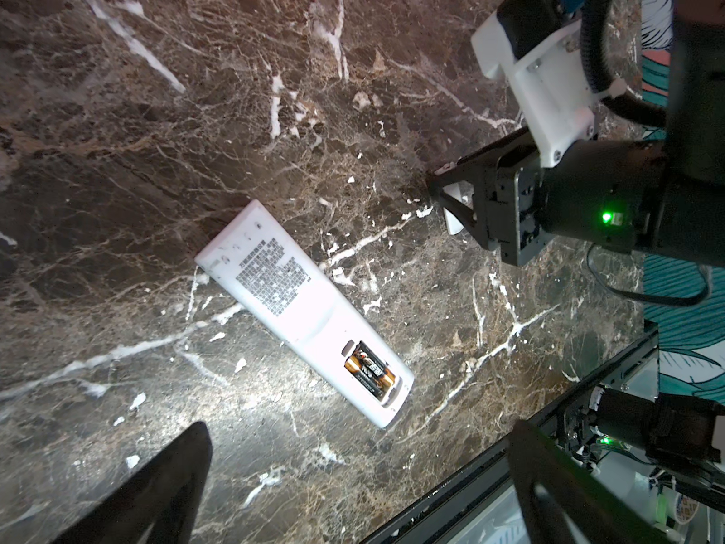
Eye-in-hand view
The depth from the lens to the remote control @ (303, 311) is 7.8 in.
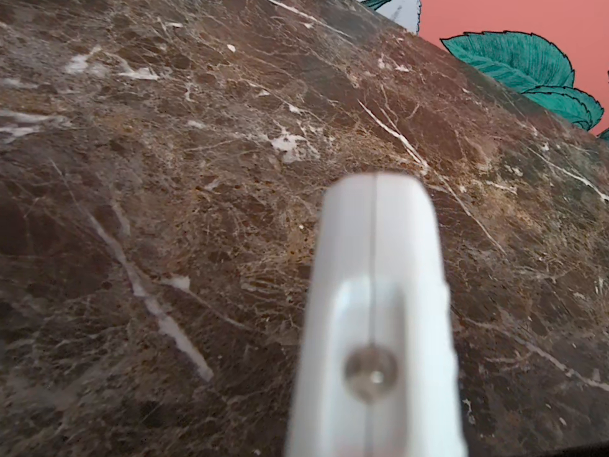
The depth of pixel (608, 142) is 23.3 in.
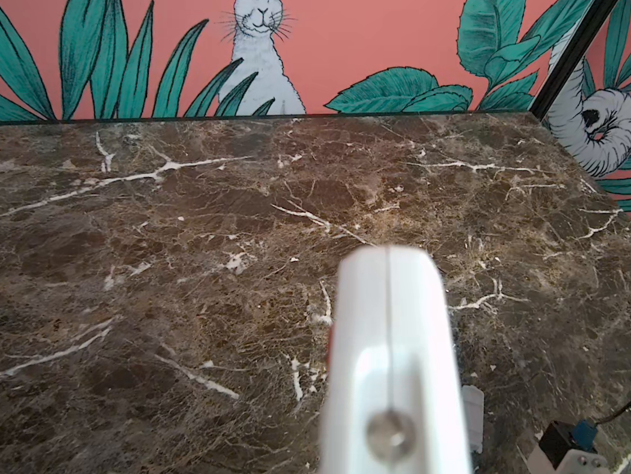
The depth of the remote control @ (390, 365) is 2.8 in.
